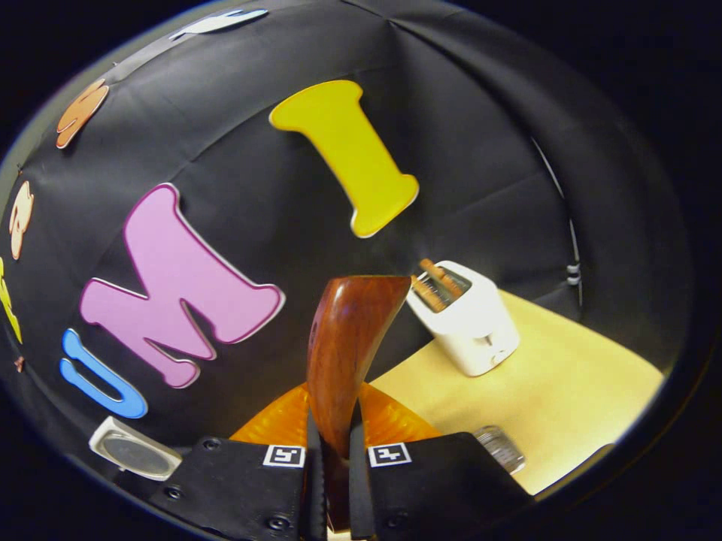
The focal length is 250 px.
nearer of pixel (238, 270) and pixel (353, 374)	Pixel (353, 374).
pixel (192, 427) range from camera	38.5 cm.
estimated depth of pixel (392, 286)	8.8 cm.
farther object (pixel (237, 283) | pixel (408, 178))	Pixel (408, 178).
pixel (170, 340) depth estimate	29.6 cm.
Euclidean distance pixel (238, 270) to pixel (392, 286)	30.1 cm.
